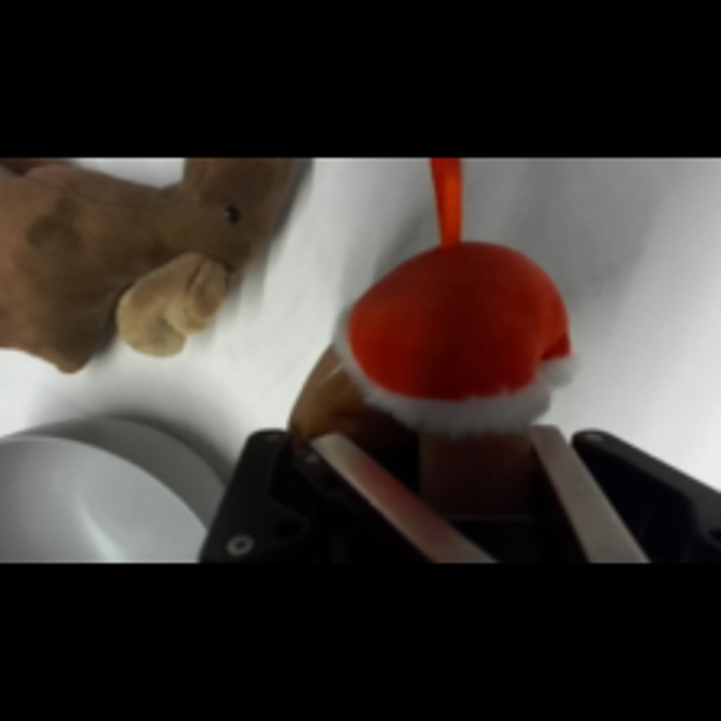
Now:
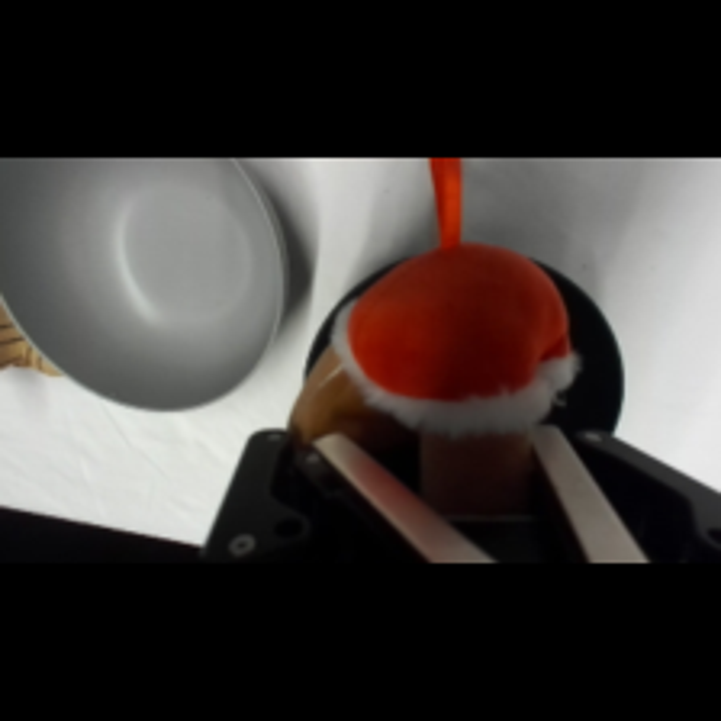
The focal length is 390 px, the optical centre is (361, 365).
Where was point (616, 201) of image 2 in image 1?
hidden
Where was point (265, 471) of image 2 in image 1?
on the gripper
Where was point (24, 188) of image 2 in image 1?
out of view
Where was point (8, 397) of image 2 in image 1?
out of view
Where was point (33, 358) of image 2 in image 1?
out of view
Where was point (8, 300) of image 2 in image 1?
out of view
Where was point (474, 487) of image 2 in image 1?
on the gripper
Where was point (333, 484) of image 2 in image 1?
on the gripper
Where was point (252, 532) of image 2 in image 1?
on the gripper
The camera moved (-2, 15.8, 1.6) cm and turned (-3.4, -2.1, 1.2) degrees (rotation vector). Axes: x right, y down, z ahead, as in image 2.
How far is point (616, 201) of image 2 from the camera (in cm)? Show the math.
In image 1: hidden, so can't triangulate
Depth ≈ 22.4 cm
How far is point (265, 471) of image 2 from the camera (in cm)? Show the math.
In image 1: it moves with the camera, so can't triangulate
Depth ≈ 10.1 cm
